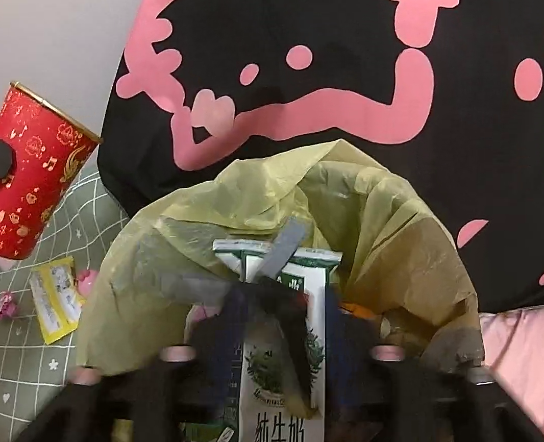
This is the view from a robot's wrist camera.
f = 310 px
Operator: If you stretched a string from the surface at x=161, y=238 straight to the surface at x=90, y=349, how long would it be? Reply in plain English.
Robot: About 9.0 cm apart.
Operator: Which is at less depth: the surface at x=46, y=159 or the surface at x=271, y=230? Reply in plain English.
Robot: Should be the surface at x=46, y=159.
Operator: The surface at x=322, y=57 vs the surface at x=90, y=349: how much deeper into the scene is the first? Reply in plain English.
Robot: The surface at x=322, y=57 sits 5.1 cm further back.
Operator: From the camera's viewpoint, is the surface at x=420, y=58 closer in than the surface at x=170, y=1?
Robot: Yes.
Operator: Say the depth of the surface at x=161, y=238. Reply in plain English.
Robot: Estimated at 20.7 cm.
